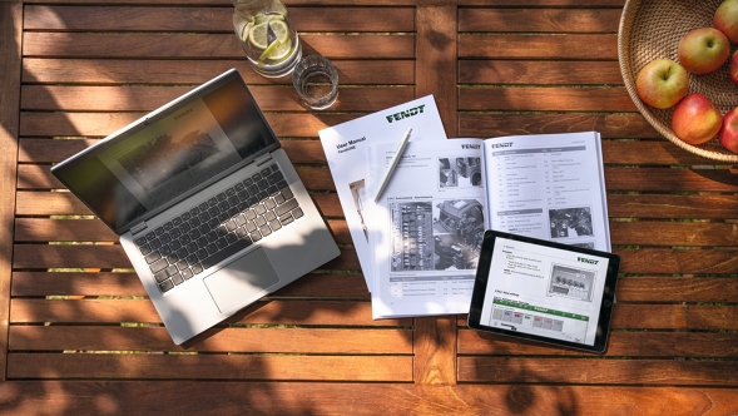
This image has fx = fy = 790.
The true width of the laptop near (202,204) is 1.1 feet.
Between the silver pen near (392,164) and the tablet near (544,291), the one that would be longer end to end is the tablet.
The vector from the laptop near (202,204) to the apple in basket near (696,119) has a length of 2.8 feet.
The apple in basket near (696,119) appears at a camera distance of 4.3 feet.
